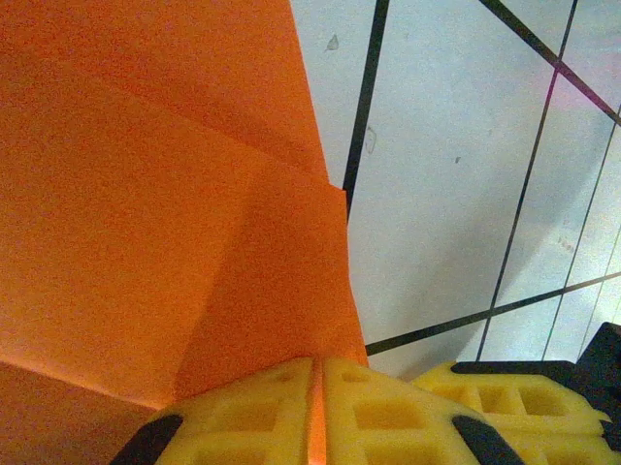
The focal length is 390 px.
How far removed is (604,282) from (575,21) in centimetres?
23.8

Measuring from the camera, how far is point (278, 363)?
85 millimetres

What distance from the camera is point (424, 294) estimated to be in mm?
121

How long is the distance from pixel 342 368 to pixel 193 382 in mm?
31

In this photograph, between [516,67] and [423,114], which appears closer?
[423,114]

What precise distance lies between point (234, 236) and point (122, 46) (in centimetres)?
3.2

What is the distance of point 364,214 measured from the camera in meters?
0.093

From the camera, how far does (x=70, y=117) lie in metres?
0.048

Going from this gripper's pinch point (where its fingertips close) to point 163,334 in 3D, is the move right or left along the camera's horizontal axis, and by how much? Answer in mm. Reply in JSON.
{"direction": "left", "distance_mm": 26}

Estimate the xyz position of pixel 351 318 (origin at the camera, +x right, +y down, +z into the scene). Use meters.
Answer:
(0.011, 0.020, 0.094)

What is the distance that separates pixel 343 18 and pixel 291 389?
0.237ft

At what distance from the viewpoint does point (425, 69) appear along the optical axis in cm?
9.4

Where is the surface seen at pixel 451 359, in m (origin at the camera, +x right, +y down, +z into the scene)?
(0.055, 0.048, 0.147)

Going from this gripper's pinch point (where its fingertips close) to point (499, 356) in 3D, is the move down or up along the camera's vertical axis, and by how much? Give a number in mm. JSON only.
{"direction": "down", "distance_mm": 24}

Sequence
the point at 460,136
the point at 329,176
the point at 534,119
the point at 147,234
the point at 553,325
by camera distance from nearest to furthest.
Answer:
the point at 147,234 < the point at 329,176 < the point at 460,136 < the point at 534,119 < the point at 553,325

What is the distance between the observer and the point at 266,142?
0.069 meters

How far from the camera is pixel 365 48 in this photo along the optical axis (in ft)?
0.262

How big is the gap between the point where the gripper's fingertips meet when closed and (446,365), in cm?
5.5

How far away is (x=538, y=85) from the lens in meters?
0.136

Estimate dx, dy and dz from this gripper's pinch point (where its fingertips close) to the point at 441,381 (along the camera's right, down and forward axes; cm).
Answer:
(4.0, 1.1, 2.4)

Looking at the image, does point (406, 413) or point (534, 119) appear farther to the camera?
point (534, 119)

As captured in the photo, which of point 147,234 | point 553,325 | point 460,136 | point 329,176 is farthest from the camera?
point 553,325

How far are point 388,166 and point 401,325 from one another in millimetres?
51

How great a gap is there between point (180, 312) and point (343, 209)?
39mm

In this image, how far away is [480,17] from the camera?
103 millimetres

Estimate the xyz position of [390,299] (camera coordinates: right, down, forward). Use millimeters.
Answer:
(23, 19, 109)
